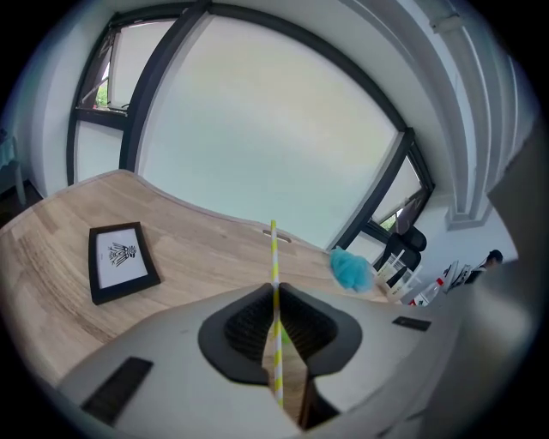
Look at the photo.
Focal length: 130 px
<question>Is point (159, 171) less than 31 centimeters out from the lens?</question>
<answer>nope</answer>
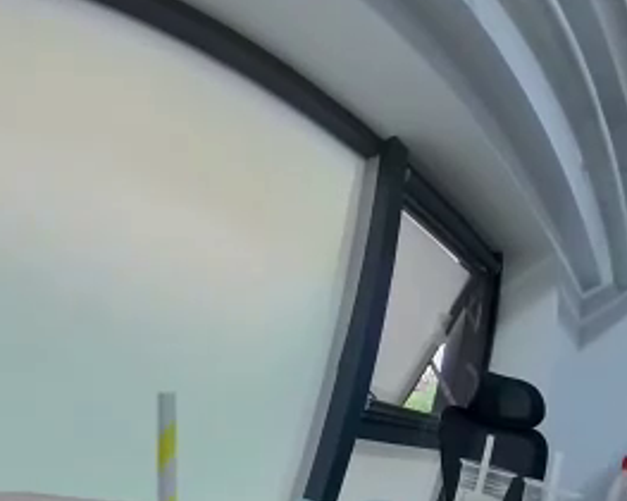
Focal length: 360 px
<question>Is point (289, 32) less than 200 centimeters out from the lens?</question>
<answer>yep</answer>
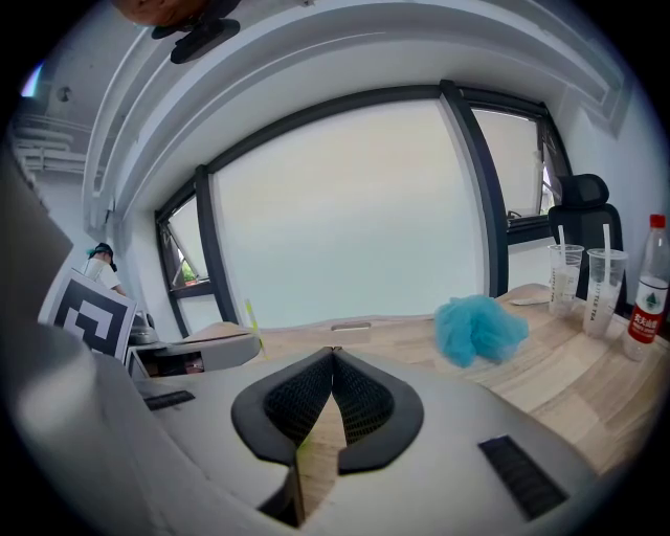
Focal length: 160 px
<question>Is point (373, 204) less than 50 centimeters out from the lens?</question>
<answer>nope</answer>
